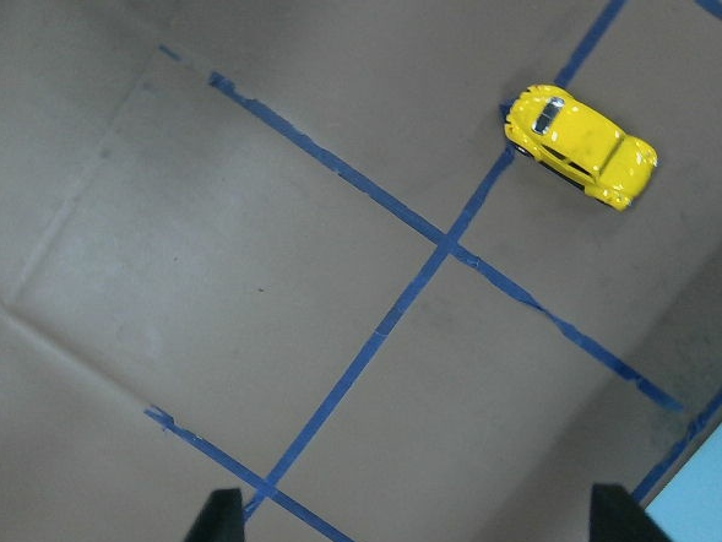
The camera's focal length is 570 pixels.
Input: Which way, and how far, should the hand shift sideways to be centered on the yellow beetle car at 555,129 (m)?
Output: right 0.109
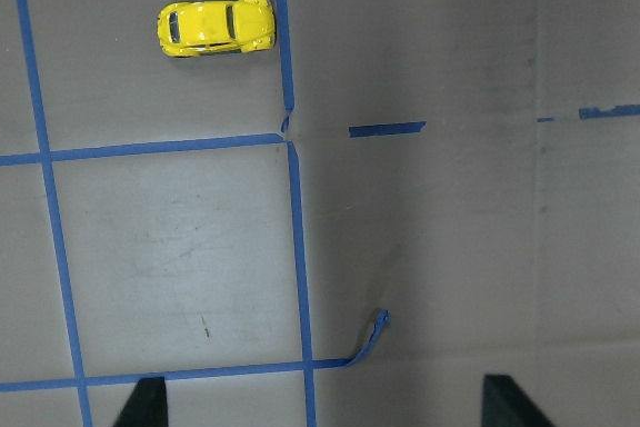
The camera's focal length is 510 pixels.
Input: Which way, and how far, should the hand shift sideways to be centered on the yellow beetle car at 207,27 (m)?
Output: left 0.082
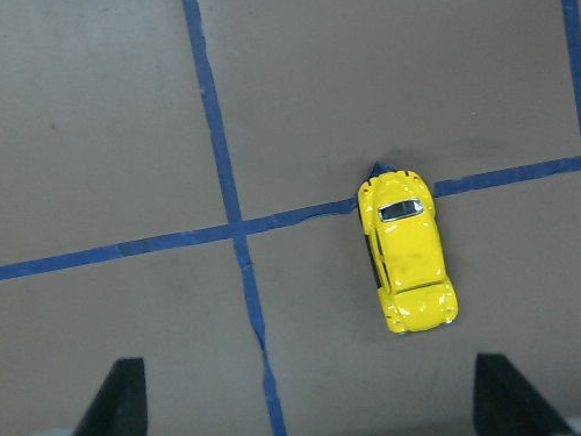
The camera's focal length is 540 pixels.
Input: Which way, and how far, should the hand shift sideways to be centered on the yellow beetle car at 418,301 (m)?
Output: right 0.083
